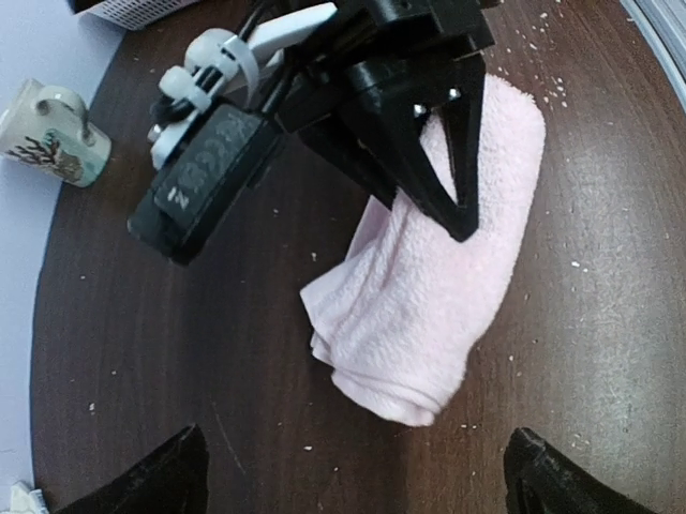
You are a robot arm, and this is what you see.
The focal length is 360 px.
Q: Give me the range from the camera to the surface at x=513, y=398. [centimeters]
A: The camera is 17.4 cm from the surface at x=513, y=398.
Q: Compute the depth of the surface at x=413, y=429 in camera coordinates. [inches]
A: That's 7.4 in.
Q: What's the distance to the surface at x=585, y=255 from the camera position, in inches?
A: 7.1 in, roughly.
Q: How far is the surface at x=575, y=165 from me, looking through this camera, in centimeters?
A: Close to 19.3 cm.
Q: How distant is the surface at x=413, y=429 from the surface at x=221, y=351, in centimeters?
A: It comes to 14.0 cm.
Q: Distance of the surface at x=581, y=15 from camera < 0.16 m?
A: No
